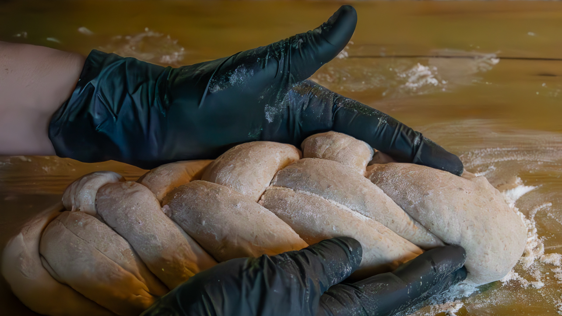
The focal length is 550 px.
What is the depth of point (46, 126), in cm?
33.4
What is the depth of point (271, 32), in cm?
47.2
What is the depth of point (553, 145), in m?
0.40
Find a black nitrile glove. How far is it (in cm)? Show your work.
Location: (225, 105)
Edge pixels: (59, 109), (452, 153)
Size in pixels = sqrt((452 - 59)**2 + (153 - 109)**2) = 395 px
Real size ~ 23.8 cm
Distance = focal length * real size / size in pixels = 550 * 23.8 / 395 = 33.1 cm
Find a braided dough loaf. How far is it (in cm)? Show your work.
Location: (250, 223)
Edge pixels: (6, 248), (502, 198)
Size in pixels = sqrt((502 - 6)**2 + (248 - 198)**2) = 499 px
Real size ~ 26.5 cm
Distance = focal length * real size / size in pixels = 550 * 26.5 / 499 = 29.2 cm
